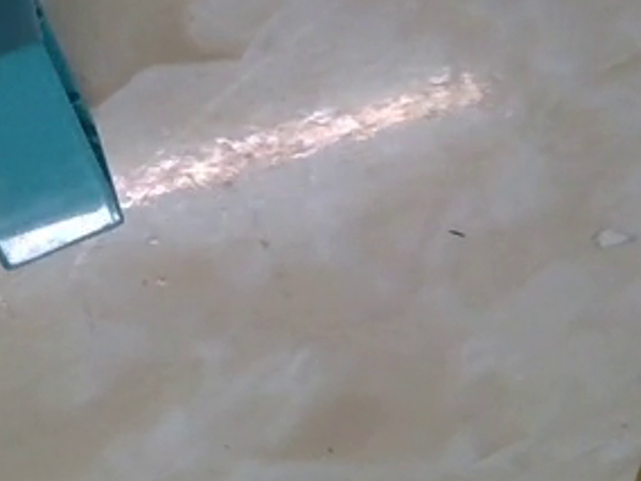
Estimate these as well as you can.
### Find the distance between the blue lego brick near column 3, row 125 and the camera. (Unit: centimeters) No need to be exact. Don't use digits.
eleven centimetres

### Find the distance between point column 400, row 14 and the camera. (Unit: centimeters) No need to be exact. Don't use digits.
sixteen centimetres

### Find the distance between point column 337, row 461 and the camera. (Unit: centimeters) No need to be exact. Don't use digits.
twenty-two centimetres

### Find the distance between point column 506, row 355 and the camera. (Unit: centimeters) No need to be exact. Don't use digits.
twenty-two centimetres

